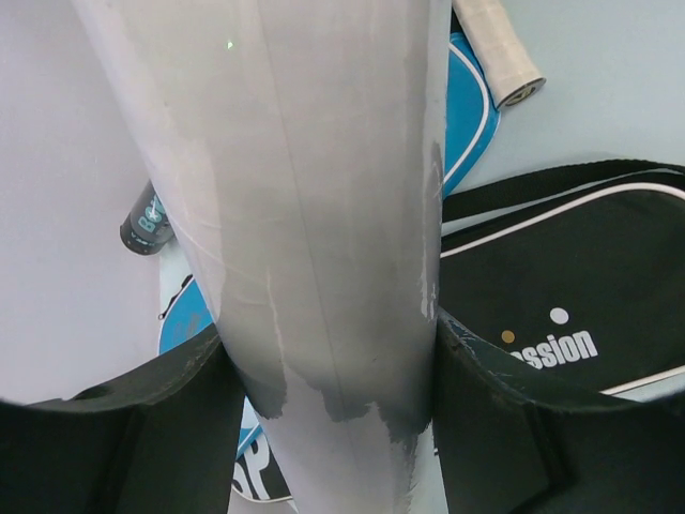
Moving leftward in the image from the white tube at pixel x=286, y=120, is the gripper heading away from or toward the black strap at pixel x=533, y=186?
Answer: Away from.
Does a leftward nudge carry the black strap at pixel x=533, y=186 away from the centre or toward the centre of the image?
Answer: Toward the centre.
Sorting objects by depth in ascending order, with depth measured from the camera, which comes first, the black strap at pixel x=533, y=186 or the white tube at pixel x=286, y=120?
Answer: The white tube.
